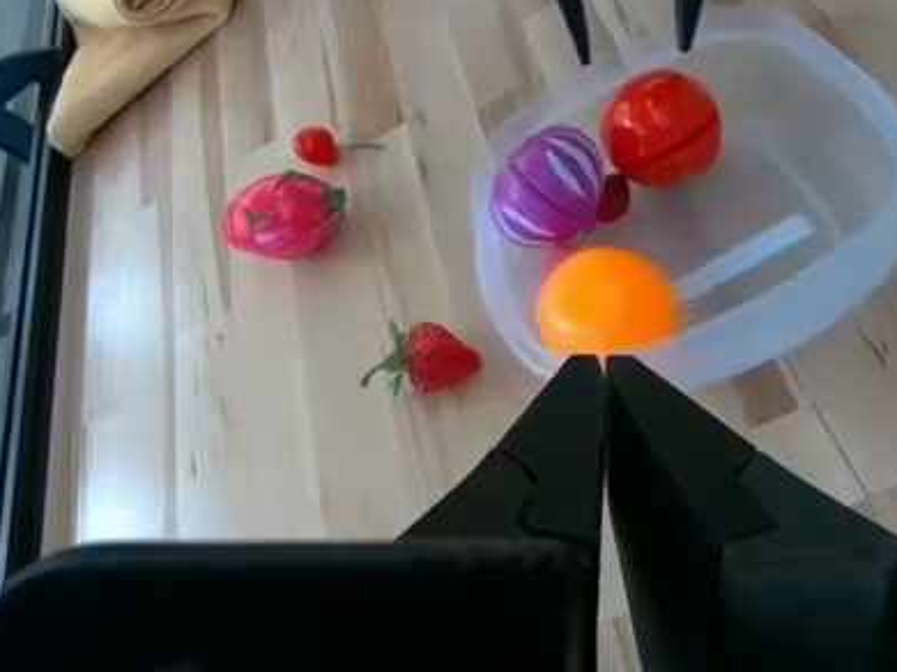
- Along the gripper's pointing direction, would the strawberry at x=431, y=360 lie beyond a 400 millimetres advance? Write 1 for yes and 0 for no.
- 0
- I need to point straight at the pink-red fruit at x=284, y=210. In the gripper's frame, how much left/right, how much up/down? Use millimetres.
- Left by 150 millimetres, then down by 53 millimetres.
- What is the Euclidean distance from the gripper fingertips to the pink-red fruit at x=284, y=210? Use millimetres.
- About 325 millimetres.
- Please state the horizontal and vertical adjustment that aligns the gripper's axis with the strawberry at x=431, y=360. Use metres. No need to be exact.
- Left by 0.06 metres, then down by 0.10 metres.
